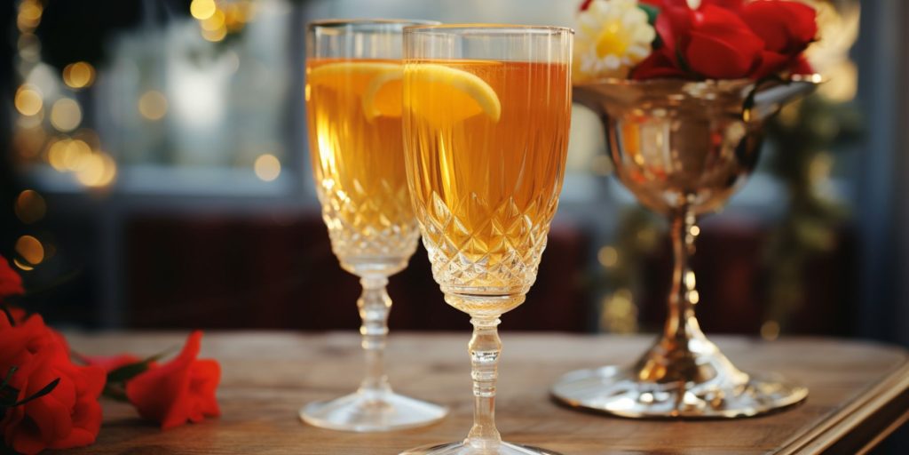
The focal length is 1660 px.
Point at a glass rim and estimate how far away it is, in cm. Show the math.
Location: (487, 28)
Edge pixels: (404, 28), (573, 30)
Span in the image = √((573 − 404)² + (30 − 28)²) = 169 px
Real span ≈ 6.4 cm
Distance = focal length × real span ÷ span in the image = 1660 × 6.4 ÷ 169 = 62.9 cm
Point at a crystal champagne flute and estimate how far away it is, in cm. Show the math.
Location: (362, 198)
Edge pixels: (351, 20), (376, 427)
Span in the image = √((376 − 351)² + (427 − 20)²) = 408 px
Real span ≈ 17.8 cm
Distance = focal length × real span ÷ span in the image = 1660 × 17.8 ÷ 408 = 72.4 cm
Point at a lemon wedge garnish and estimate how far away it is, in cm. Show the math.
Location: (449, 93)
Edge pixels: (407, 82), (501, 106)
Span in the image = √((501 − 407)² + (106 − 82)²) = 97 px
Real span ≈ 3.7 cm
Distance = focal length × real span ÷ span in the image = 1660 × 3.7 ÷ 97 = 63.3 cm
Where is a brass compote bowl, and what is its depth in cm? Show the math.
Location: (683, 188)
Edge pixels: (675, 415), (688, 82)
Span in the image = √((688 − 675)² + (415 − 82)²) = 333 px
Real span ≈ 15.2 cm
Distance = focal length × real span ÷ span in the image = 1660 × 15.2 ÷ 333 = 75.8 cm
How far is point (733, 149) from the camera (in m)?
0.758
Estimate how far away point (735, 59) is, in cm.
71.4
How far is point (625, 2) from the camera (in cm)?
72.6
